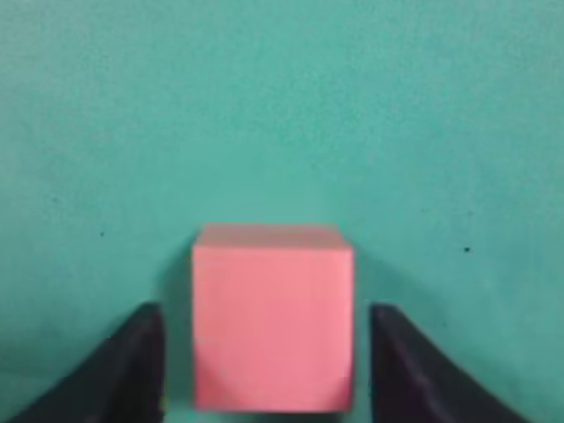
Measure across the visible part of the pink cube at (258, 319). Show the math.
Real size ~ 3.2 cm
Endpoints: (191, 319), (354, 319)
Apparent size = 354 - 191 = 163 px
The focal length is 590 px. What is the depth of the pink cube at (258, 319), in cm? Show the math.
Distance from the camera = focal length * real size / apparent size = 590 * 3.2 / 163 = 11.6 cm
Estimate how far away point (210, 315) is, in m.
0.118
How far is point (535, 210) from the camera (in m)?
0.147
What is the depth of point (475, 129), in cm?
14.6
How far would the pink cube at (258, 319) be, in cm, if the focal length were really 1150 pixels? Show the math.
Distance from the camera = focal length * real size / apparent size = 1150 * 3.2 / 163 = 22.6 cm
